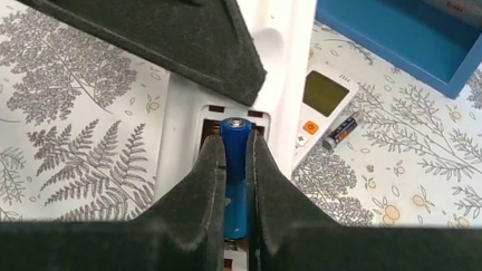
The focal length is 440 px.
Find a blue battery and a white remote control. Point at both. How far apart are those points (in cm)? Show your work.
Blue battery: pixel (235, 129), depth ~ 13.9 cm
White remote control: pixel (329, 90), depth ~ 35.7 cm
Gap in the image plane ~ 7.4 cm
Depth gap = 35.7 - 13.9 = 21.8 cm
Straight-line distance = sqrt(gap in the image plane**2 + depth gap**2) = sqrt(7.4**2 + 21.8**2) = 23.0 cm
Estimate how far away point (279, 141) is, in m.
0.151
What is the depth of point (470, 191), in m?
0.332
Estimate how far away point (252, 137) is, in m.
0.139
